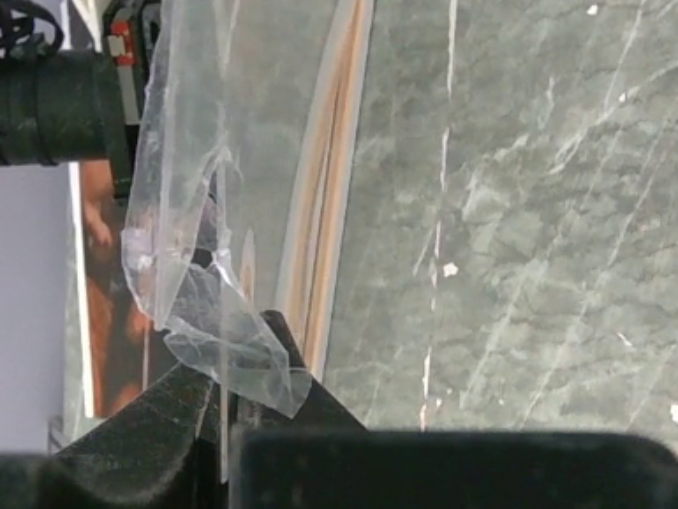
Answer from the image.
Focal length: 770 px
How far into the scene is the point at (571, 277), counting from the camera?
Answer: 297 mm
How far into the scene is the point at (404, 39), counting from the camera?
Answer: 363 mm
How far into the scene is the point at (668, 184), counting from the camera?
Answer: 266 mm
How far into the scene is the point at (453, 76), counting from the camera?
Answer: 340 mm
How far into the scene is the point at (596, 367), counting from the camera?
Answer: 290 mm
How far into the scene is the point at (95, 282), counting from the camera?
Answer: 673 mm
